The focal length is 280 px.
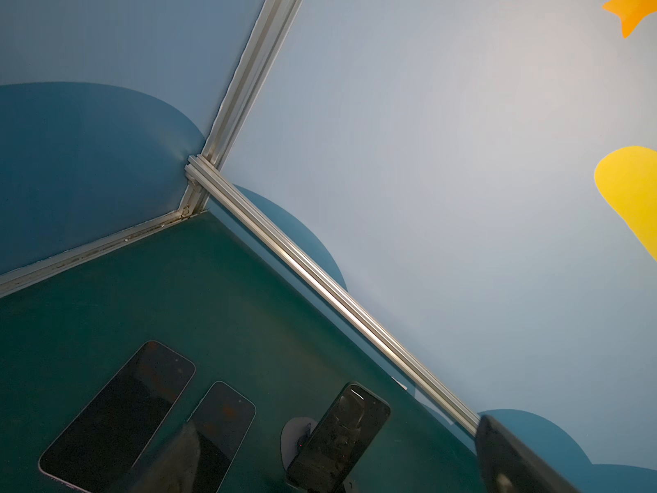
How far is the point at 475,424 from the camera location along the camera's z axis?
549 millimetres

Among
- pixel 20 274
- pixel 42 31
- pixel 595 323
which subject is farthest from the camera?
pixel 595 323

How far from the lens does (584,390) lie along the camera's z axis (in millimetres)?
510

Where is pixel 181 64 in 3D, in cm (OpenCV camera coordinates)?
(-18.8, -21.5, 38.0)

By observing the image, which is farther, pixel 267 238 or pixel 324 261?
pixel 324 261

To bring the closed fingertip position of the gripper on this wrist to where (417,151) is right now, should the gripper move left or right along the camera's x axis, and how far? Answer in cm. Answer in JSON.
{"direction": "right", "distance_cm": 14.6}

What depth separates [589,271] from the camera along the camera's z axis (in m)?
0.45

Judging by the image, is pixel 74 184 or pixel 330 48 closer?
pixel 74 184

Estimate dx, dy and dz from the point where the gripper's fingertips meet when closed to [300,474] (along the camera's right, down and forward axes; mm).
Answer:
(-36, 208, 236)

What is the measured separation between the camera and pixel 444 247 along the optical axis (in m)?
0.50

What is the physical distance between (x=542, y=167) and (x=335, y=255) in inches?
14.42

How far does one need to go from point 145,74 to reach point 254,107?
18.9cm

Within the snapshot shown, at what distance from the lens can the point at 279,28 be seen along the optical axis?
0.46 meters

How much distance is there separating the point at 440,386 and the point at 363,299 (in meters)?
0.24

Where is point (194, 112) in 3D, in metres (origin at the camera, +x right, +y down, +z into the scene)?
(-0.206, -0.189, 0.449)

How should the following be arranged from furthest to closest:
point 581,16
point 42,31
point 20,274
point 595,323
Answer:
1. point 595,323
2. point 581,16
3. point 20,274
4. point 42,31

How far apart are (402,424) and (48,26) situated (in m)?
0.70

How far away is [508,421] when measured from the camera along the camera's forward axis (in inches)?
22.78

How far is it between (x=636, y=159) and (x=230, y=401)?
25.45 inches

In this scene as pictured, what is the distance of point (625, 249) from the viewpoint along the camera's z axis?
0.42 meters

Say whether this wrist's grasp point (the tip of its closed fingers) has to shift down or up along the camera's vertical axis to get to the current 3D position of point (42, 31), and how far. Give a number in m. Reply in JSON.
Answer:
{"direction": "up", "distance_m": 0.219}

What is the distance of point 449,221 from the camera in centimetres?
48.4

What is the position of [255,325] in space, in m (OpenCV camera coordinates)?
(-0.127, 0.132, 0.475)

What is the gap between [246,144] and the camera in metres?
0.54

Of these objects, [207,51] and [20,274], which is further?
[207,51]

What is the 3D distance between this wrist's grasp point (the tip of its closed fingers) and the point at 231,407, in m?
0.33

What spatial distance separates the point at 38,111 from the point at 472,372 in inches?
29.23
